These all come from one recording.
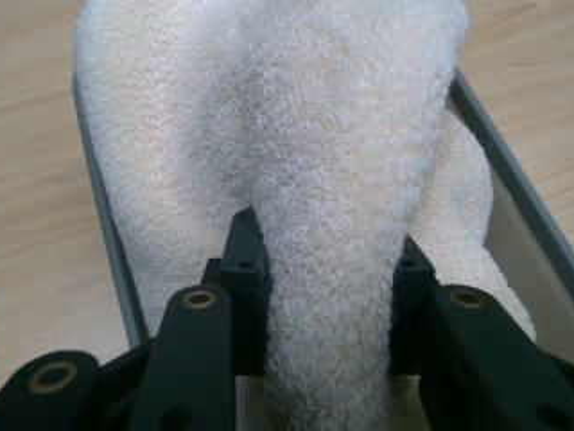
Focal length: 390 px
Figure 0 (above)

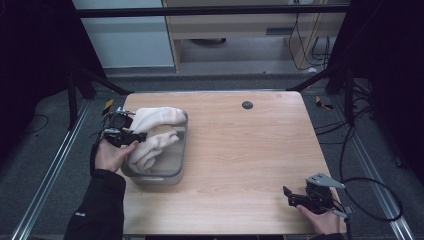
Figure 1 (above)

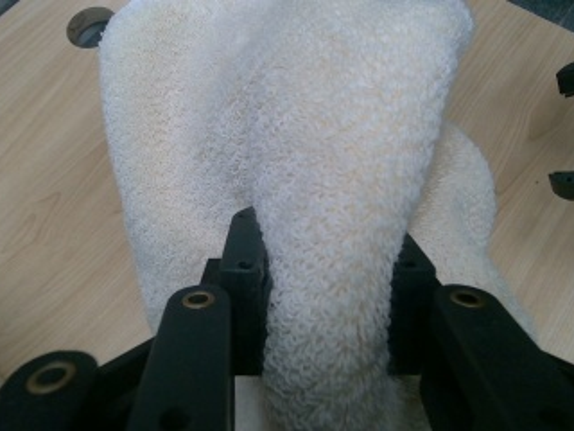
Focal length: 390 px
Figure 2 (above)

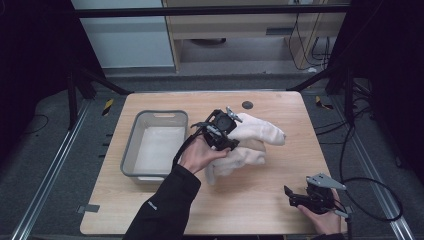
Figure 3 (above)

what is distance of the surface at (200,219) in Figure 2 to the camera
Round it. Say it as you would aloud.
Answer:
Eleven centimetres
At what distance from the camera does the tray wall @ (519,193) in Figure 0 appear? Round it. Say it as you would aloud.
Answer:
Nineteen centimetres
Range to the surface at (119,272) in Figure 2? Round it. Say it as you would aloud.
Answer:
Twenty-eight centimetres
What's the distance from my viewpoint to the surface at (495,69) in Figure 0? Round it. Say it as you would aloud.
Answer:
Thirty-two centimetres
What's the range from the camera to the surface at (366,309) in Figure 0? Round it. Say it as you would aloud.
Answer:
Eight centimetres
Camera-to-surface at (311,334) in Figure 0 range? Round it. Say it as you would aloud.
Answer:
Eight centimetres
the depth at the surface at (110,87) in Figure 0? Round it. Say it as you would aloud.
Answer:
Twelve centimetres
